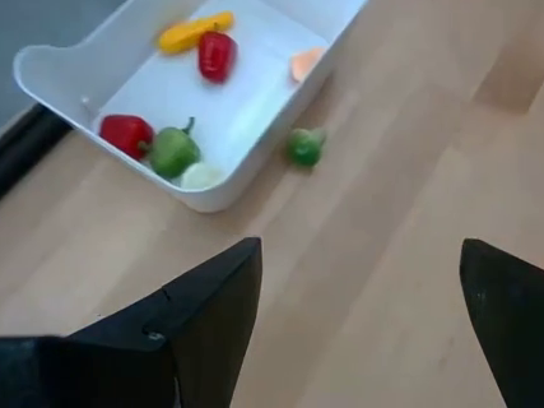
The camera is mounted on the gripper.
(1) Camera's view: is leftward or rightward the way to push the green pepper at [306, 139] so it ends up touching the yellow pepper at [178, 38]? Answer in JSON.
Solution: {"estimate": "leftward"}
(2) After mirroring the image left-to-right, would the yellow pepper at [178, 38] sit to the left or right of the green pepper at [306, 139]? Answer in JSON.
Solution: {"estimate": "right"}
